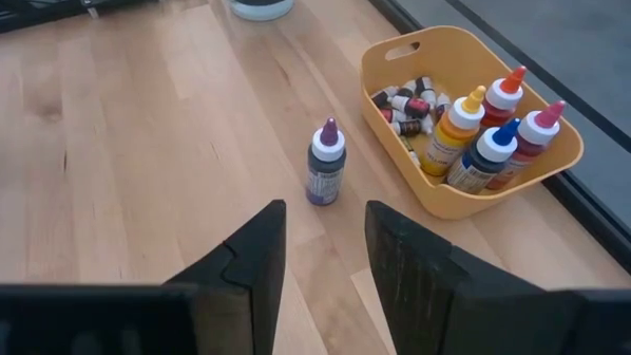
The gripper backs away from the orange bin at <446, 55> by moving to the left.
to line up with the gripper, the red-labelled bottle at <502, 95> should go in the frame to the left.
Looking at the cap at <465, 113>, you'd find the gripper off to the left in this shot.
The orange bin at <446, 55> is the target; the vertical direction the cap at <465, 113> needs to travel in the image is up.
